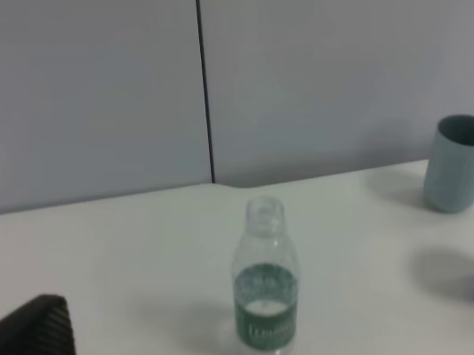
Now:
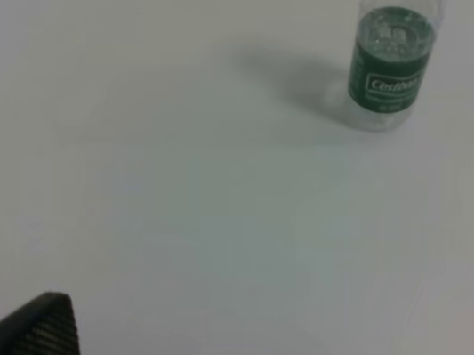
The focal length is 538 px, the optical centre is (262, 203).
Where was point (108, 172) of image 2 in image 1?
out of view
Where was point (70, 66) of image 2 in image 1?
out of view
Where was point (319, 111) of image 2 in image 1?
[213, 352]
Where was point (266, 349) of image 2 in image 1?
out of view
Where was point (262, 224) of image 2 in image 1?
out of view
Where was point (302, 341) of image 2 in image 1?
out of view
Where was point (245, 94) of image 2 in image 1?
[141, 346]
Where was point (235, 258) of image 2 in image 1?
out of view
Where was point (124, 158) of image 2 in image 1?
out of view
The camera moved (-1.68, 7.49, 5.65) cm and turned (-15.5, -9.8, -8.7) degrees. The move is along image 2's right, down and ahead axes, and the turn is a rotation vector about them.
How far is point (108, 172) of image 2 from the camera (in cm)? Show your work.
In image 1: out of view, so can't triangulate
Estimated depth ≈ 42.4 cm
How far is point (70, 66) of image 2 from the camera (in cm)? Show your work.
In image 1: out of view, so can't triangulate
Estimated depth ≈ 49.0 cm
